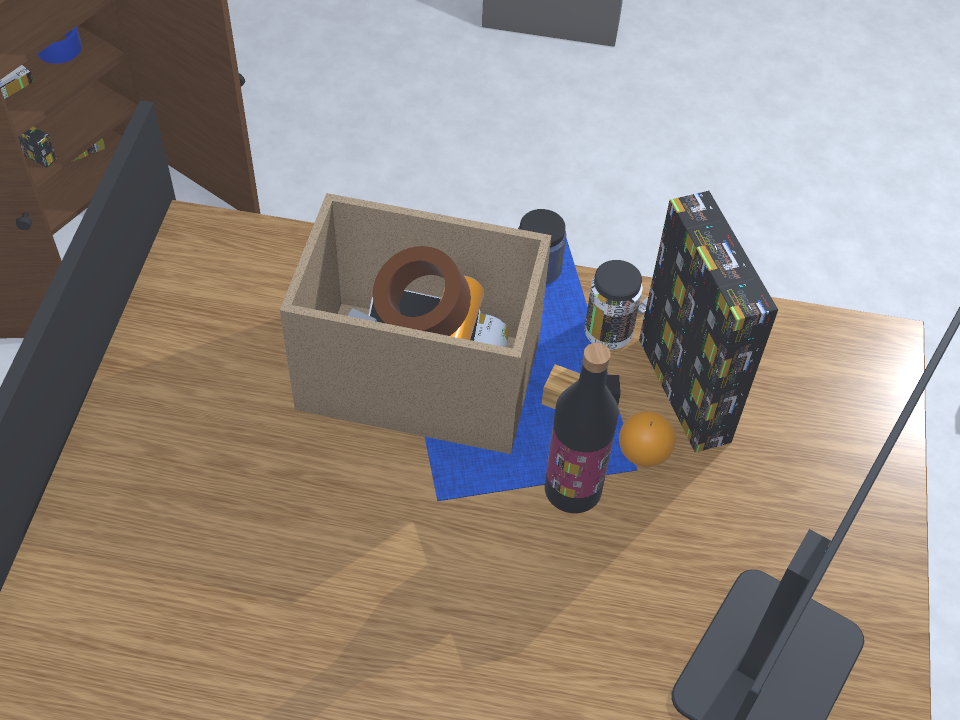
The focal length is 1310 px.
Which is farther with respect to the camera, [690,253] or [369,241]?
[369,241]

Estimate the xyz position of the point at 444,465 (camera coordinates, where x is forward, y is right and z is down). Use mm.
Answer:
(1732, -47, 140)

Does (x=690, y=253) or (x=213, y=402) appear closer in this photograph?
(x=690, y=253)

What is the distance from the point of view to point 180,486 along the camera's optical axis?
170.3cm

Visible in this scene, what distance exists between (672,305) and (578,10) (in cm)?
165.0

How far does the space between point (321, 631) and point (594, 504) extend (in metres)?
0.39

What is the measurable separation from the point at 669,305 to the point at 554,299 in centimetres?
23.3

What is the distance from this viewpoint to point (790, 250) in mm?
2866

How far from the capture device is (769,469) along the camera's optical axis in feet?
5.73

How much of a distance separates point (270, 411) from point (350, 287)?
0.21m

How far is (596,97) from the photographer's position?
10.266 ft

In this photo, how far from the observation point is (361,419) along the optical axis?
1758mm

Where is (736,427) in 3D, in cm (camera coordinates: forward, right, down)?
(173.7, 34.0, 9.0)

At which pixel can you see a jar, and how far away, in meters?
[613,304], 1.764 meters

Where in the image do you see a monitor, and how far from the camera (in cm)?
(813, 641), 159.4 cm

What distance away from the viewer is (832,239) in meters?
2.89

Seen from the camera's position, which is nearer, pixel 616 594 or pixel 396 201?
pixel 616 594

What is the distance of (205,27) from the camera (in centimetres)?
246.7

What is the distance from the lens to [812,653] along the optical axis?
1585mm
